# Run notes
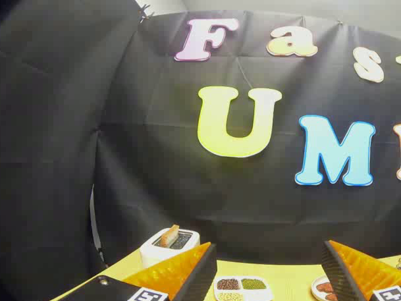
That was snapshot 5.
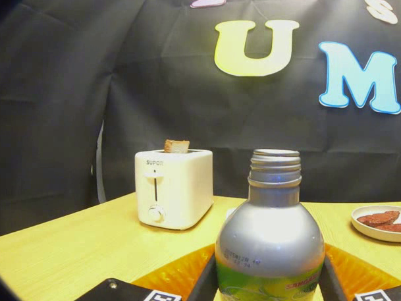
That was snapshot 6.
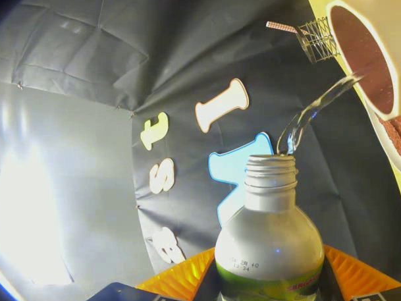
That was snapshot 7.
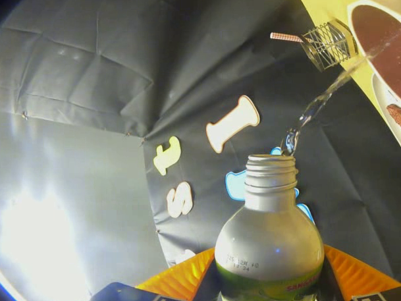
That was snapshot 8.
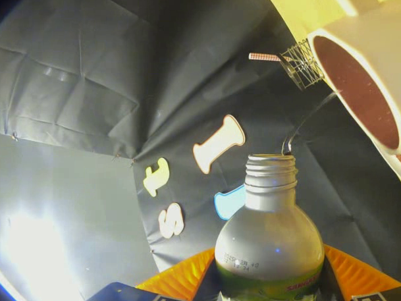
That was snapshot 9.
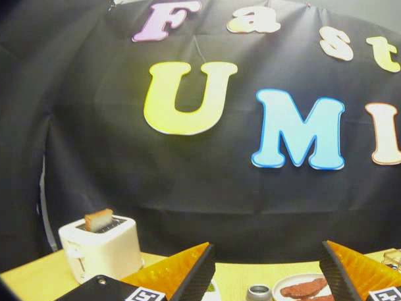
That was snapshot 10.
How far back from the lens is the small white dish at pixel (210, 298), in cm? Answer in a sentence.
The image puts the small white dish at pixel (210, 298) at a depth of 35.7cm.

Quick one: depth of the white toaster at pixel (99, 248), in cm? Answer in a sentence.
From the viewpoint of this photo, the white toaster at pixel (99, 248) is 32.9cm away.

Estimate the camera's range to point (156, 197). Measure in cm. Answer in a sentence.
The distance between the lens and point (156, 197) is 65.4cm.

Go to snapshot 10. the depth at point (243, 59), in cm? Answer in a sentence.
Relative to the camera, point (243, 59) sits at a depth of 71.7cm.

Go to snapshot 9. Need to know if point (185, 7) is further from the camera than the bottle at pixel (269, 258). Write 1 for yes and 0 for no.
1

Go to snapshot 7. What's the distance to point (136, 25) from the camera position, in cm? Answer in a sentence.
Point (136, 25) lies at roughly 82.8cm from the camera.

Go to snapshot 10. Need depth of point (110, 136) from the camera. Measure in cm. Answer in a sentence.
The estimated depth of point (110, 136) from the camera is 71.2cm.

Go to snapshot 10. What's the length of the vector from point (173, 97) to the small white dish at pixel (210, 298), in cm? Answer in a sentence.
Measured point to point, point (173, 97) and the small white dish at pixel (210, 298) are 66.0cm apart.

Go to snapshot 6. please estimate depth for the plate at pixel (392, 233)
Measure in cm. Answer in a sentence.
Along the camera's viewing axis, the plate at pixel (392, 233) is 21.7cm out.

